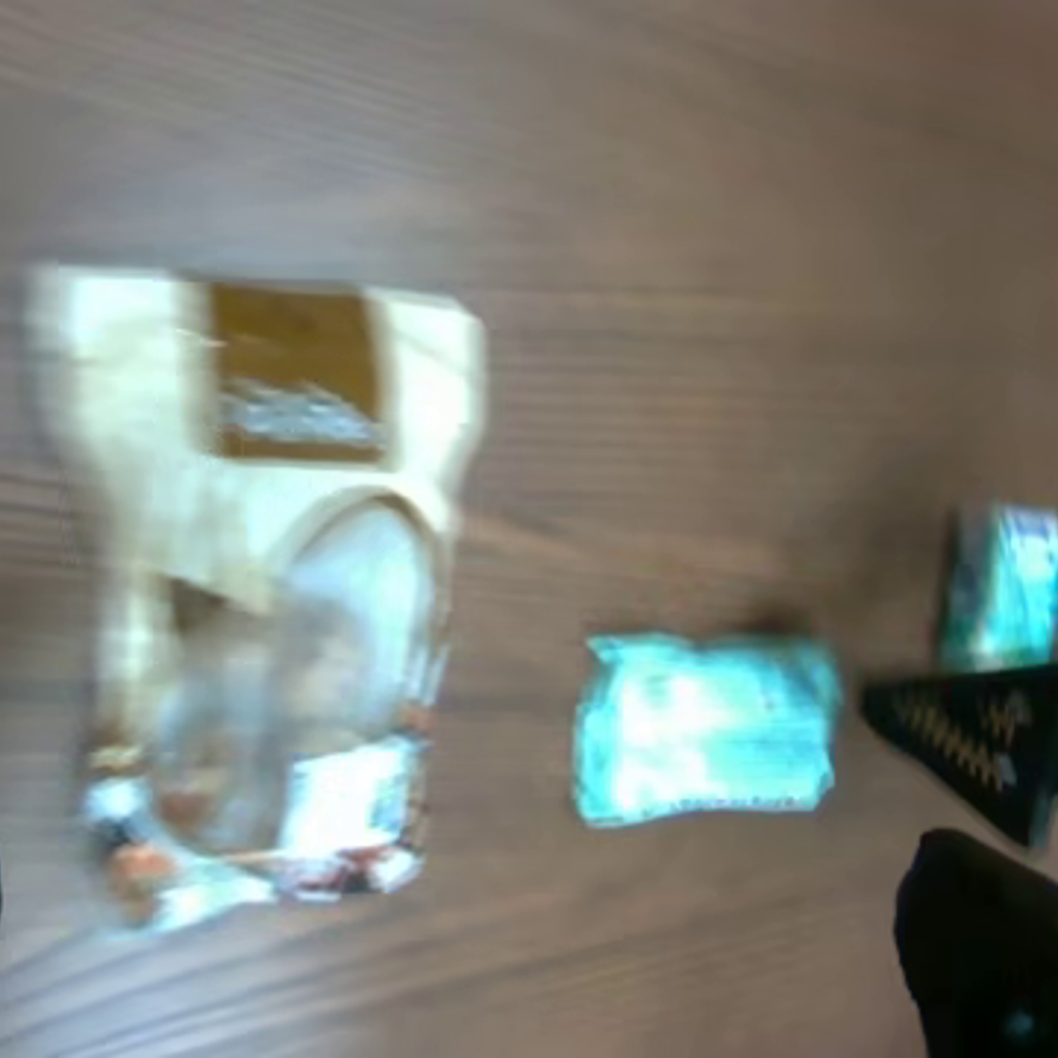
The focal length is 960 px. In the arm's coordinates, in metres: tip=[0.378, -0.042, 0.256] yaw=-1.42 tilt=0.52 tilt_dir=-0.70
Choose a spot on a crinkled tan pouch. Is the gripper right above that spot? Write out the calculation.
Crinkled tan pouch: at (268, 409)
Where the gripper would land: (144, 550)
Offset right in the picture ≈ 0.039 m
Offset up in the picture ≈ 0.047 m
Picture right, in the arm's axes = (cos(yaw), sin(yaw)) = (cos(-1.42), sin(-1.42)) = (0.150, -0.989)
Picture up, in the arm's axes = (-sin(yaw), cos(yaw)) = (0.989, 0.150)
Move = offset right * picture right + offset up * picture up = 0.039 * (0.150, -0.989) + 0.047 * (0.989, 0.150) = (0.052, -0.032) m
Goal = tip + move = (0.378, -0.042) + (0.052, -0.032) = (0.430, -0.074) m
Length of the move = sqrt(0.052^2 + (-0.032)^2) = 0.061 m
Lined up (within 0.02 m)? 0.061 >= 0.02, so no
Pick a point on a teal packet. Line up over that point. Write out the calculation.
Teal packet: at (706, 715)
Where the gripper would land: (144, 550)
Offset right in the picture ≈ 0.234 m
Offset up in the picture ≈ -0.084 m
Picture right, in the arm's axes = (cos(yaw), sin(yaw)) = (cos(-1.42), sin(-1.42)) = (0.150, -0.989)
Picture up, in the arm's axes = (-sin(yaw), cos(yaw)) = (0.989, 0.150)
Move = offset right * picture right + offset up * picture up = 0.234 * (0.150, -0.989) + (-0.084) * (0.989, 0.150) = (-0.048, -0.244) m
Goal = tip + move = (0.378, -0.042) + (-0.048, -0.244) = (0.330, -0.286) m
Length of the move = sqrt((-0.048)^2 + (-0.244)^2) = 0.249 m
Lined up to begin with (within 0.02 m)? 0.249 >= 0.02, so no
